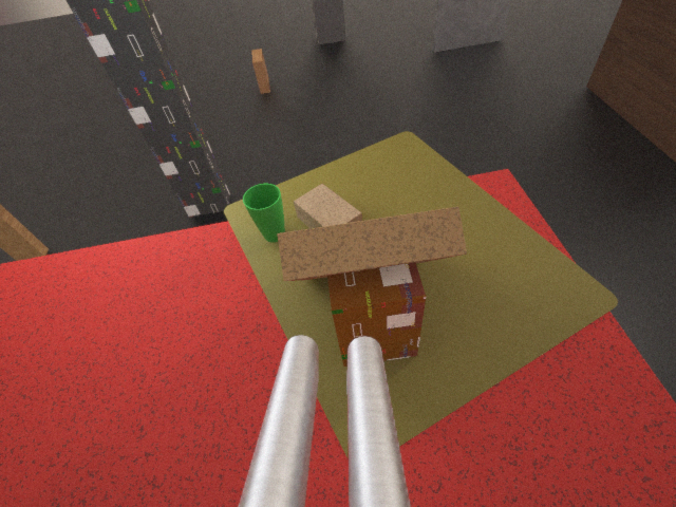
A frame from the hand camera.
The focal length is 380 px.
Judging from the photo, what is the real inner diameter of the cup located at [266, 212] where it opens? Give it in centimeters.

5cm

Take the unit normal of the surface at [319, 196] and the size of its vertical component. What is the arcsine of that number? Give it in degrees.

90°

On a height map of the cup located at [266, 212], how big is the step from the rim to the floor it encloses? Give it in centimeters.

8cm

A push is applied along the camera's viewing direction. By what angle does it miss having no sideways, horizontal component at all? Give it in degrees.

39°

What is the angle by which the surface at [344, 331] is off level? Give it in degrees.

90°

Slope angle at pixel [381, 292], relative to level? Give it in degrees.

0°

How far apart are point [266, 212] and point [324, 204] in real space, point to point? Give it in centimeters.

9cm

